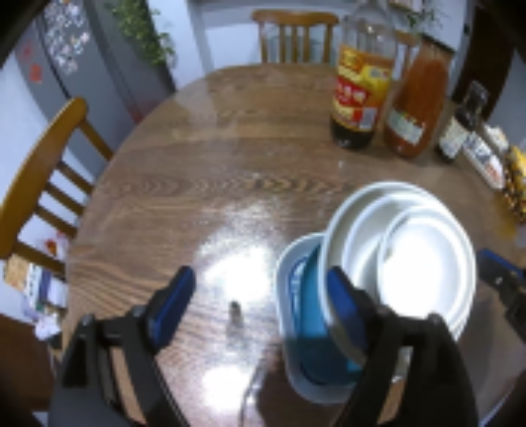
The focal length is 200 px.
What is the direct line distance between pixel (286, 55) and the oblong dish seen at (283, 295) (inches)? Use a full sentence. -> In the real scene, pixel (286, 55) and the oblong dish seen at (283, 295) are separated by 46 inches, point to point.
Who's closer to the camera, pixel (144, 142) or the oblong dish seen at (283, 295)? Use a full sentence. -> Checking pixel (144, 142) against the oblong dish seen at (283, 295), the one with less depth is the oblong dish seen at (283, 295).
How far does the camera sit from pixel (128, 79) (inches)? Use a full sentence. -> Seen from the camera, pixel (128, 79) lies at a depth of 27 inches.
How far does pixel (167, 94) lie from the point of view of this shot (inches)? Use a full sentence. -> Measured from the camera, pixel (167, 94) is 41 inches away.
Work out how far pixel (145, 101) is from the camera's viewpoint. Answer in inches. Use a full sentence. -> Pixel (145, 101) sits 34 inches from the camera.
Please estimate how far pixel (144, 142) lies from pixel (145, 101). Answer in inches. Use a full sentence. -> The distance separating pixel (144, 142) and pixel (145, 101) is roughly 35 inches.
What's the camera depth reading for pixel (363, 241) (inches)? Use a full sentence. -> Relative to the camera, pixel (363, 241) sits at a depth of 5 inches.
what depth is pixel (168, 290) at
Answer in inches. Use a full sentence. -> Looking through the camera, pixel (168, 290) is about 3 inches away.
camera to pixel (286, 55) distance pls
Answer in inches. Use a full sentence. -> Pixel (286, 55) sits 33 inches from the camera.
